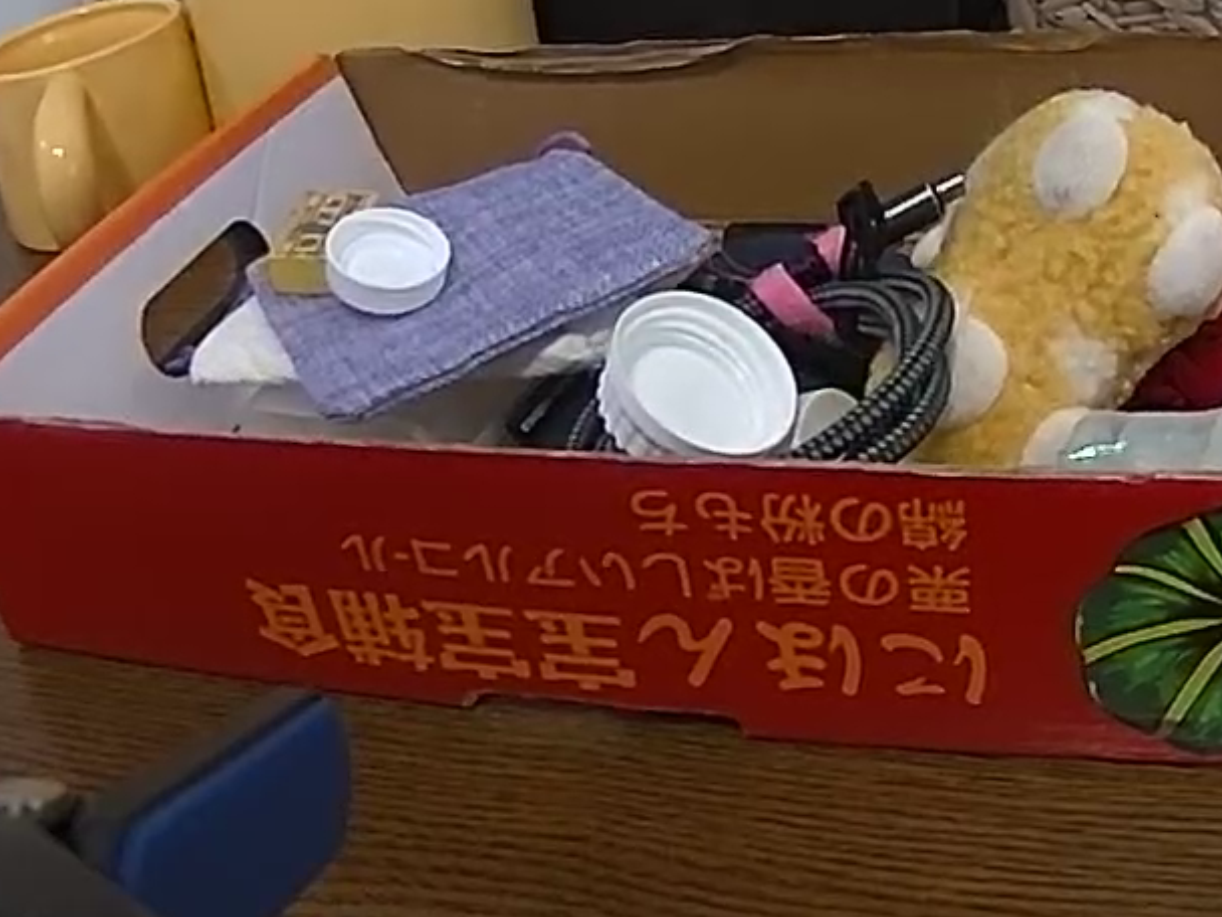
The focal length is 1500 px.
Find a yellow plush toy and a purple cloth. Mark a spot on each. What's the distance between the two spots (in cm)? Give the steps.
Yellow plush toy: pixel (1090, 248), depth ≈ 30.8 cm
Purple cloth: pixel (553, 238), depth ≈ 35.7 cm
Offset across the image ≈ 12.1 cm
Depth offset = 35.7 − 30.8 = 4.9 cm
Straight-line distance = √(offset across the image² + depth offset²) = √(12.1² + 4.9²) = 13.1 cm
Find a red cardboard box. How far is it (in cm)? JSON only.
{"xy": [139, 511], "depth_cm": 28.7}
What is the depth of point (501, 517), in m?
0.266
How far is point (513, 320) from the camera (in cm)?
33.0
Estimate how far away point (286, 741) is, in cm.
11.4
